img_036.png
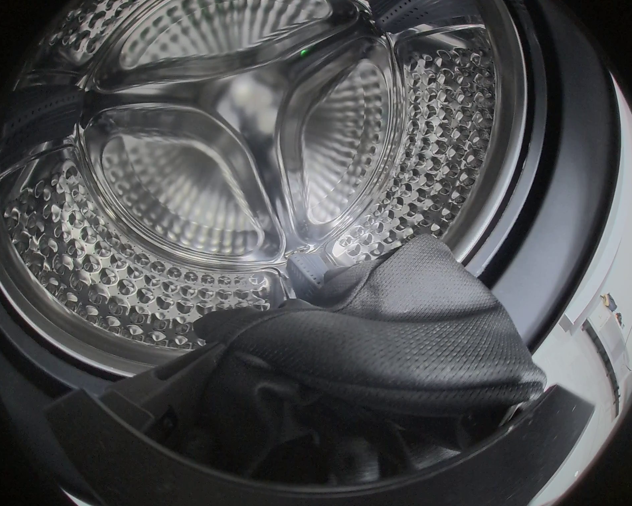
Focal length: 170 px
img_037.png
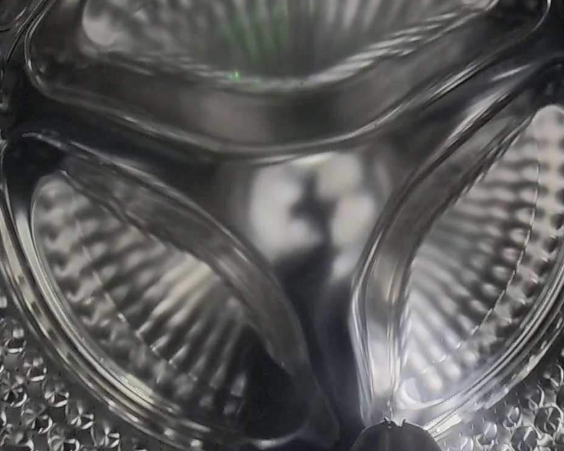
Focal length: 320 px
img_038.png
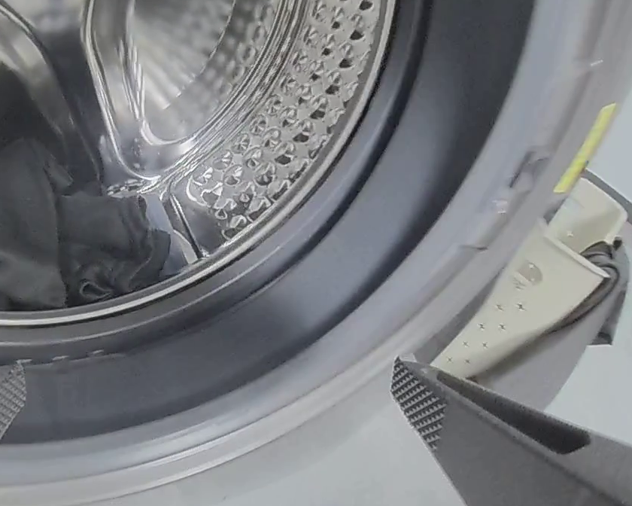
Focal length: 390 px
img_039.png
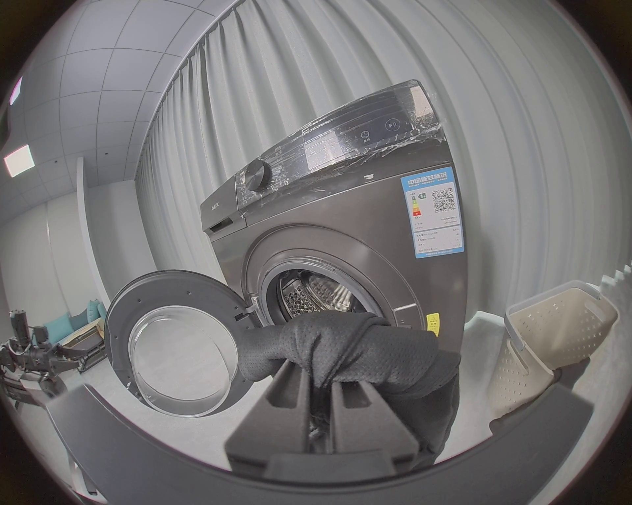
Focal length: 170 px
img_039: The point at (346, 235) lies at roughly 263 mm from the camera.
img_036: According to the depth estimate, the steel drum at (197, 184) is 197 mm from the camera.
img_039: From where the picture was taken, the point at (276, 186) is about 279 mm away.
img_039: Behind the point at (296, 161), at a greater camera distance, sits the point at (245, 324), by 178 mm.
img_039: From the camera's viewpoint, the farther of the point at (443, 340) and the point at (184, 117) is the point at (184, 117).
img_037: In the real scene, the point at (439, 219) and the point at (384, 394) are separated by 156 mm, point to point.
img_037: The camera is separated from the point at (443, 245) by 200 mm.
